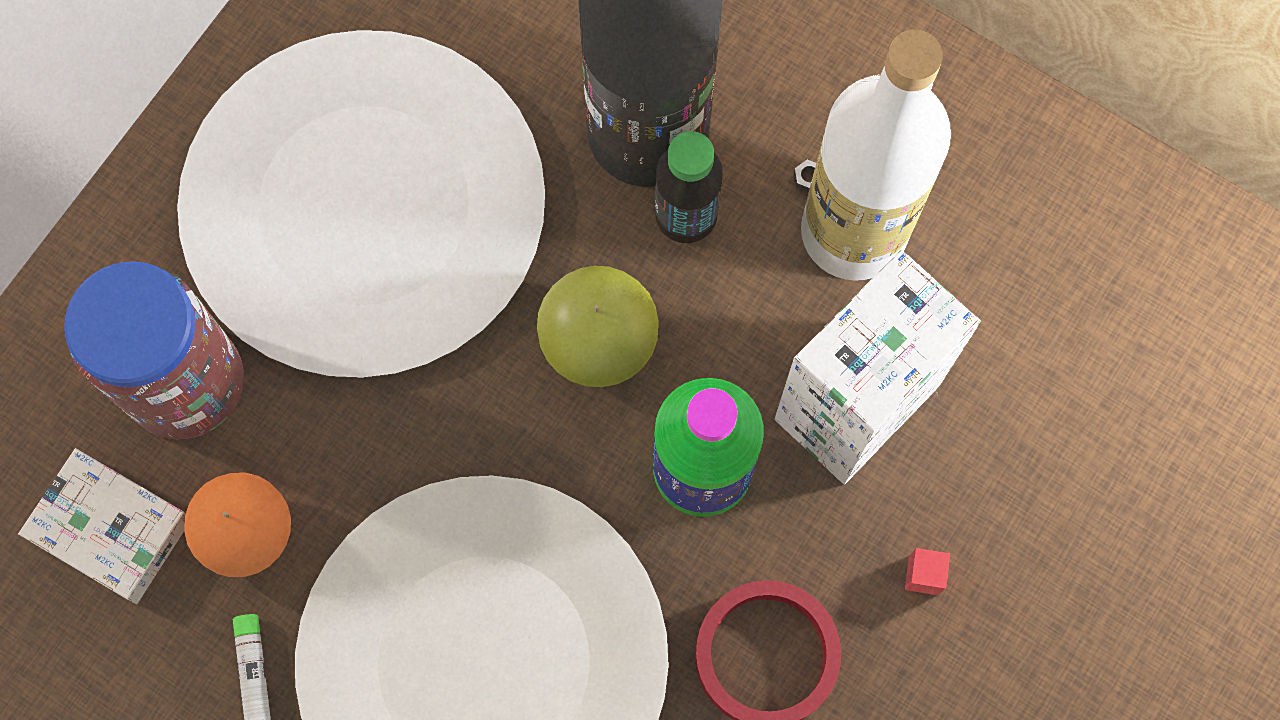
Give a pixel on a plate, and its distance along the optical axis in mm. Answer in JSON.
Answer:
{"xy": [361, 203], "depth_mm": 1339}

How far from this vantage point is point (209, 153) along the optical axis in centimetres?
133.9

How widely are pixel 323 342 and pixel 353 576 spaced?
0.17m

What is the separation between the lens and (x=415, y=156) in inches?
53.07

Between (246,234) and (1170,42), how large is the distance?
2.226ft

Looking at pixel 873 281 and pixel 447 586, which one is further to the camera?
pixel 447 586

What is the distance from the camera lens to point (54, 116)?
6.746 ft

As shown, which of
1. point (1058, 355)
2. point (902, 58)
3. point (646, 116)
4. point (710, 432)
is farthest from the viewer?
point (1058, 355)

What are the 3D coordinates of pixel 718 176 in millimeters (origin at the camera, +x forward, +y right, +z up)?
(1254, 52, 122)

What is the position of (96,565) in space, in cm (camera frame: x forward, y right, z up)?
(125.1, -36.0, -13.6)

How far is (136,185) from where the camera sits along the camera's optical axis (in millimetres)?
1346

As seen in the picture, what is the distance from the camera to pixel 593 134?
130.8 cm

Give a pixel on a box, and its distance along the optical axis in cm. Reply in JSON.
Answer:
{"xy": [873, 366], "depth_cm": 114.0}

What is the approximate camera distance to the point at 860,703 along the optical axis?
1.25m

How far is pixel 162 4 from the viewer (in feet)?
6.86

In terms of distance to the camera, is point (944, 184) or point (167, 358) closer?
point (167, 358)

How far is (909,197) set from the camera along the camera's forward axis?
1172mm

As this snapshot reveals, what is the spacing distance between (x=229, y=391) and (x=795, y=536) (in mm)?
395

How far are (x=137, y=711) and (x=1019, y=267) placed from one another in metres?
0.68
